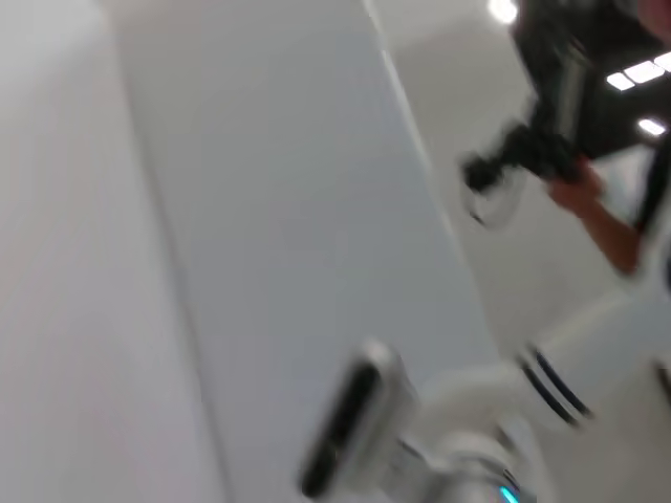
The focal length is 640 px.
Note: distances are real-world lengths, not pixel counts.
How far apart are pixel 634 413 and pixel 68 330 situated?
1469mm

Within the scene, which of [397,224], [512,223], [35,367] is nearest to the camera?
[35,367]

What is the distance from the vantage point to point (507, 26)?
6.421 feet

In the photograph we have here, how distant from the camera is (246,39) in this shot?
90.0cm

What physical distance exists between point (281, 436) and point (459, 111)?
1.392 meters

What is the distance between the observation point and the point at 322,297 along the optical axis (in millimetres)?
835

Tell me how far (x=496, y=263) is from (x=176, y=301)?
1201mm

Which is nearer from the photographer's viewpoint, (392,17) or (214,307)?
(214,307)

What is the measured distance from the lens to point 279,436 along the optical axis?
2.669 ft

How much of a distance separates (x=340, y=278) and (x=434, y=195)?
0.535 ft

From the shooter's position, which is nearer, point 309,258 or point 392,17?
point 309,258

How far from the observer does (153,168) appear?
91.7 centimetres

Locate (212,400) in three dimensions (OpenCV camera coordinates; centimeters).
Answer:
(-15.2, 19.3, 84.1)

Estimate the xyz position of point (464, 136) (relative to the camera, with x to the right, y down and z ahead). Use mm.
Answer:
(411, -355, 1932)

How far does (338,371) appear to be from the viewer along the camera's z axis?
2.670 ft

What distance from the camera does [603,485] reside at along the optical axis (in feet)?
5.255

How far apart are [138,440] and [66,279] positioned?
0.619ft

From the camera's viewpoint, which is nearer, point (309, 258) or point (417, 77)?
point (309, 258)

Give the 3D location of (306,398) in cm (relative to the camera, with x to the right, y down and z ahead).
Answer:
(-2.8, 18.5, 81.5)

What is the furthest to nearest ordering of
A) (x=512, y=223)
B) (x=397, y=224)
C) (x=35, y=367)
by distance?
(x=512, y=223) → (x=397, y=224) → (x=35, y=367)

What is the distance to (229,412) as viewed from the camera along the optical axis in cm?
83.3

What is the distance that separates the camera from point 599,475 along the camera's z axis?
5.286 ft

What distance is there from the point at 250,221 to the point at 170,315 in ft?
0.540
